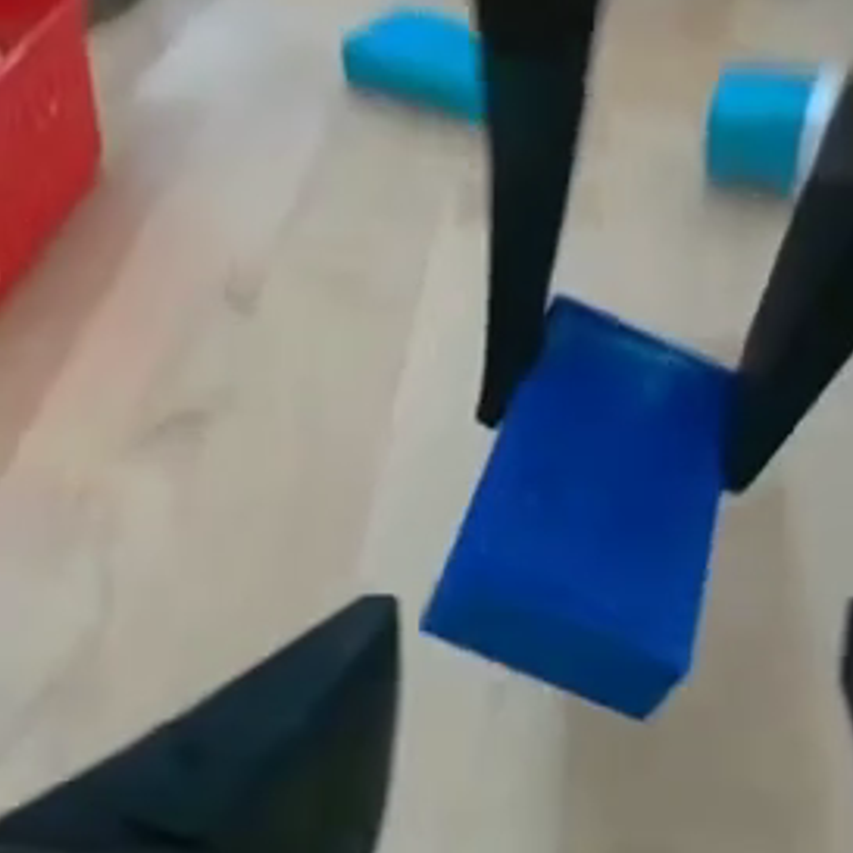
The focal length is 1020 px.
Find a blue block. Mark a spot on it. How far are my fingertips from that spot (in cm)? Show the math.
Where the fingertips would meet: pixel (620, 631), depth ≈ 11.0 cm
Blue block: pixel (570, 585), depth ≈ 13.2 cm
Ahead = object depth - fingertip depth = 13.2 - 11.0 = 2.2 cm
Right of the fingertips ≈ -0.4 cm
Down from the fingertips ≈ -0.2 cm
Total distance = sqrt(ahead^2 + right^2 + down^2) = sqrt(2.2^2 + (-0.4)^2 + (-0.2)^2) = 2.2 cm
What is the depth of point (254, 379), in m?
0.26
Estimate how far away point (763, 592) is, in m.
0.21
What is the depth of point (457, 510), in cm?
22.9
